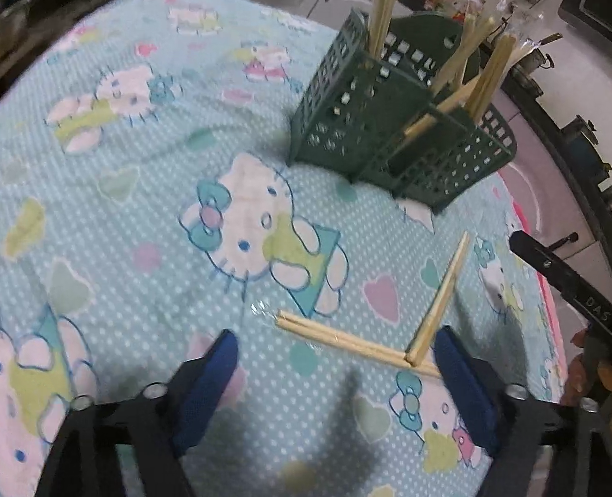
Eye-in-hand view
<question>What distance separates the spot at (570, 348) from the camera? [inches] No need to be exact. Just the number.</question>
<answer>14</answer>
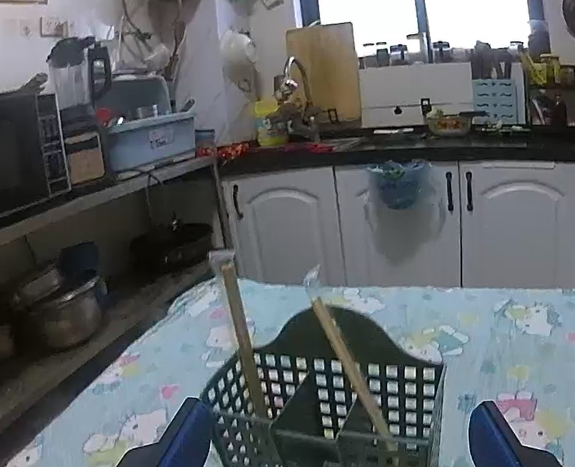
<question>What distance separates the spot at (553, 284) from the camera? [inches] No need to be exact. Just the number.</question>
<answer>49</answer>
